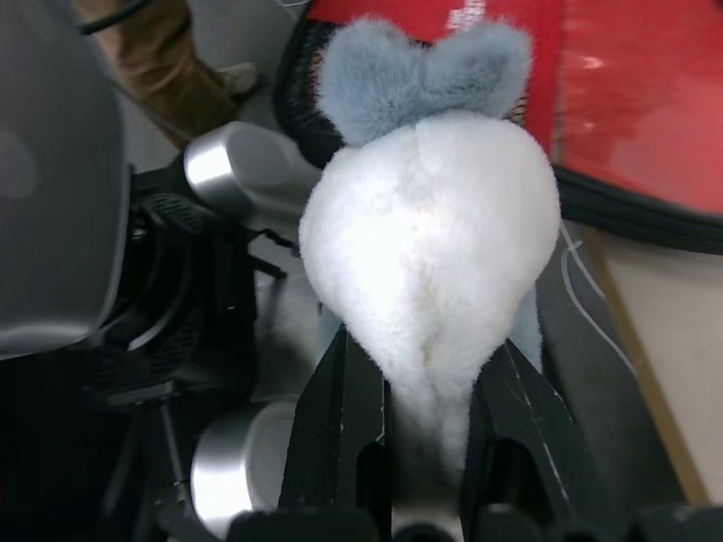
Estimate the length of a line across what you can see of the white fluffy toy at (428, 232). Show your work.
Actual size: about 7.3 cm
Opposite edges: (397, 496), (452, 34)
Size in the image = sqrt((452 - 397)^2 + (496 - 34)^2) = 465 px
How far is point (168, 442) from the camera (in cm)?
28.3
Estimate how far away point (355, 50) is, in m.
0.067
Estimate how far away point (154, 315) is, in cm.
27.4
